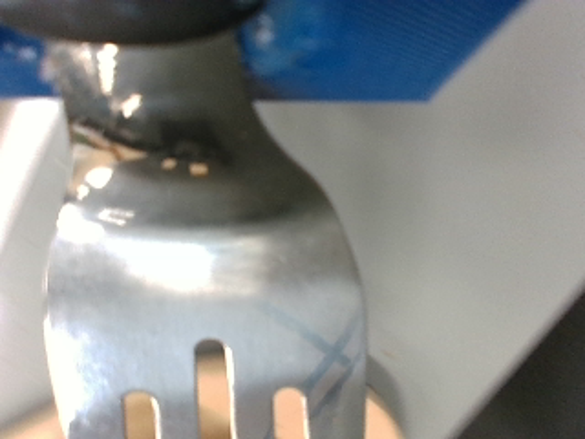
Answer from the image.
The spot at (x=134, y=330) closer than the spot at (x=441, y=227)?
[A] Yes
[B] No
=> A
how far is it the spot at (x=412, y=288) to the spot at (x=461, y=335)
=> 2.9cm
Could you tell me how far apart the spot at (x=441, y=227) and the spot at (x=50, y=394) really are?
[A] 95.6cm
[B] 26.4cm
[C] 13.9cm
[D] 50.2cm
=> C
Checking: how far is the spot at (x=381, y=289) from the spot at (x=302, y=147)?
[A] 11.9cm
[B] 2.8cm
[C] 1.3cm
[D] 5.7cm
=> D
What's the camera's distance to the spot at (x=302, y=147)?
[A] 33.5cm
[B] 69.5cm
[C] 7.8cm
[D] 16.1cm
=> D
